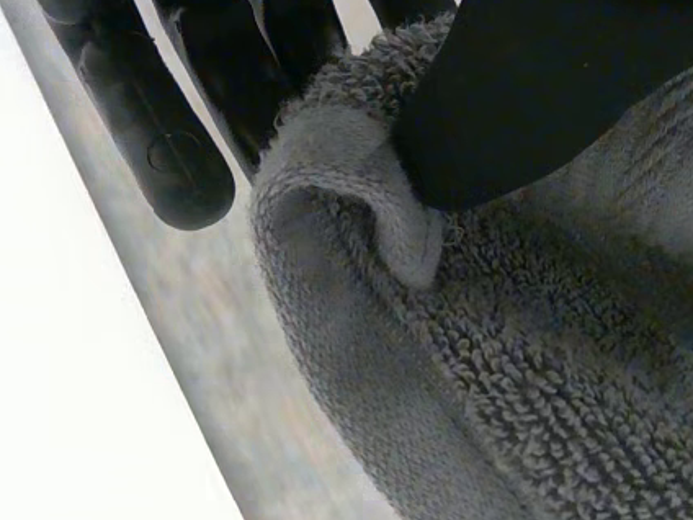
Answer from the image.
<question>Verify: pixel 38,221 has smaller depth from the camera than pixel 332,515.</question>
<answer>Yep.</answer>
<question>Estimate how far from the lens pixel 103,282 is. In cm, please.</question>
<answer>65.5 centimeters.</answer>
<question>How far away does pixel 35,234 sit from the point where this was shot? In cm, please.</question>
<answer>58.0 centimeters.</answer>
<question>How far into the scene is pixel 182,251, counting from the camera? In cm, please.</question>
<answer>70.5 centimeters.</answer>
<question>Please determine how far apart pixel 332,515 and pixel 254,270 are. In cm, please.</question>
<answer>27.3 centimeters.</answer>
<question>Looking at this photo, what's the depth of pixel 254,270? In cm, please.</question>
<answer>69.6 centimeters.</answer>
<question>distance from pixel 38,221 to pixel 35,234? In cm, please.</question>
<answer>2.0 centimeters.</answer>
